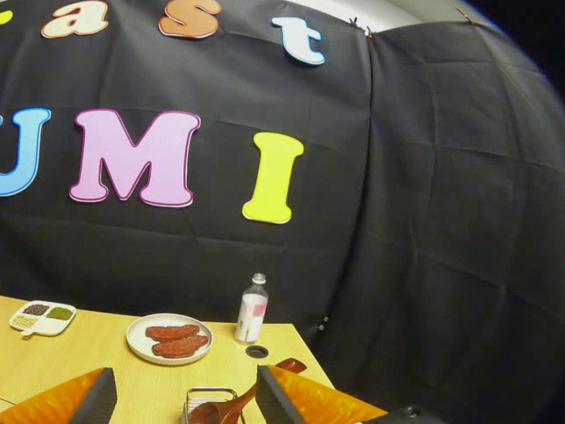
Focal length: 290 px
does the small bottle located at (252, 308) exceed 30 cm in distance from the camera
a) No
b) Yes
b
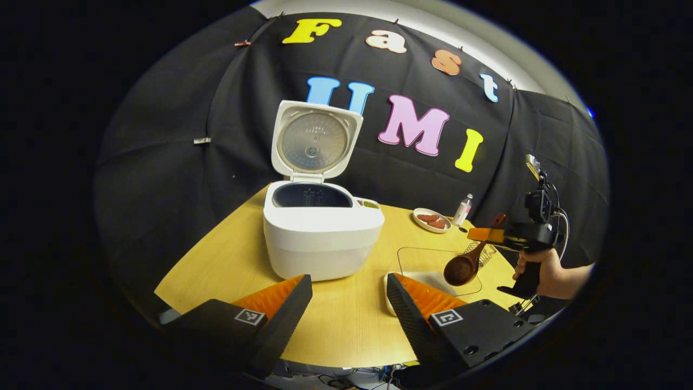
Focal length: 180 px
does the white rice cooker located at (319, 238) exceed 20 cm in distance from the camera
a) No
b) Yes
b
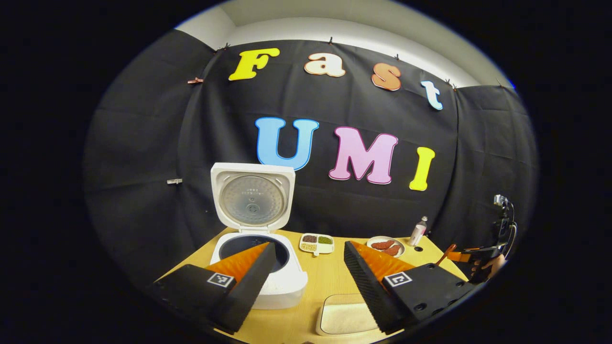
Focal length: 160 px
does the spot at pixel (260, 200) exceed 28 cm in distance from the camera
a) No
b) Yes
b
